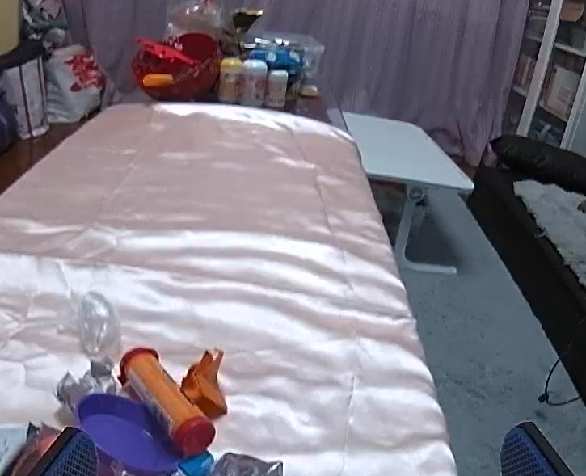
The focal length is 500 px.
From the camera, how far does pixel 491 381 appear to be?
3.221ft

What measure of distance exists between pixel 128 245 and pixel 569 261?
1068mm

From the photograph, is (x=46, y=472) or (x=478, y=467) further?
(x=478, y=467)

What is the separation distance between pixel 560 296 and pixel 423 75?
1563 millimetres

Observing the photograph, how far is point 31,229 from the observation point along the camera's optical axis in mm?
537

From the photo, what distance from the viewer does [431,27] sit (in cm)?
223.4

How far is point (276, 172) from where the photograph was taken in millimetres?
771

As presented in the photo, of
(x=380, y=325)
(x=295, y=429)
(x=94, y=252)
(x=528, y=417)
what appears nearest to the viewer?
(x=295, y=429)

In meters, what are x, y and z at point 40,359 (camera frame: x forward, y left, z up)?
(0.364, 0.210, -0.095)

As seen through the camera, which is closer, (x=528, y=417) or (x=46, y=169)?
(x=46, y=169)

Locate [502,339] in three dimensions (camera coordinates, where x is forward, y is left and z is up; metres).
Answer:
(1.119, -0.511, -0.239)

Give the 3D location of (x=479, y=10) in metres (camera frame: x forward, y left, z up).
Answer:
(2.168, -0.910, 1.152)

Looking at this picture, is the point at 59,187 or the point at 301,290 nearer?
the point at 301,290

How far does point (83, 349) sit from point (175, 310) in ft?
0.311

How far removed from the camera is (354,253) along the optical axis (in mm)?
579

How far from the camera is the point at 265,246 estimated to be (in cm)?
55.8

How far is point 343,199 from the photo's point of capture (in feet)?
2.355

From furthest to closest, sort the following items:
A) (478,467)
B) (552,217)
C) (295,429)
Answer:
(552,217)
(478,467)
(295,429)

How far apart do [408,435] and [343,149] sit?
66.3 cm

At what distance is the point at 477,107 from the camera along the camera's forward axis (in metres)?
2.365

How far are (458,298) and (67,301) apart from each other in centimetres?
105.6

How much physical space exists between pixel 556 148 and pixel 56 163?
1.680 m

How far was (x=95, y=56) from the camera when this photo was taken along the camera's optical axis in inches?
92.50
